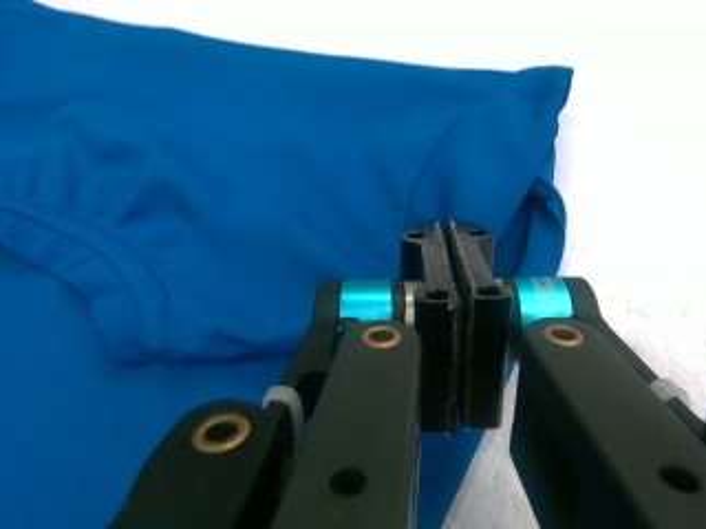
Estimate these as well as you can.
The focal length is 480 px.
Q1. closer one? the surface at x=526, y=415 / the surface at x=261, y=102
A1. The surface at x=526, y=415.

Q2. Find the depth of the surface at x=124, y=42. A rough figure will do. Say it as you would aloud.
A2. Twenty-four centimetres.

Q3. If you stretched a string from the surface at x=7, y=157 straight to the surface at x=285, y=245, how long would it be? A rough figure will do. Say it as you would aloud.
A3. Fifteen centimetres.

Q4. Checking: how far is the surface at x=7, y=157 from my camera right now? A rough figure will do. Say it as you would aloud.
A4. Twenty-two centimetres.

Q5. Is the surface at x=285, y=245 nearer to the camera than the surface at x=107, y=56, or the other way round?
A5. The surface at x=285, y=245.

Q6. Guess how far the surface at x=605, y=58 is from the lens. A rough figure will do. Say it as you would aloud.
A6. Seventeen centimetres.

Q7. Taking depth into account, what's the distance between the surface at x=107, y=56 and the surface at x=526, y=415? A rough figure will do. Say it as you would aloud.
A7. Twenty-five centimetres.

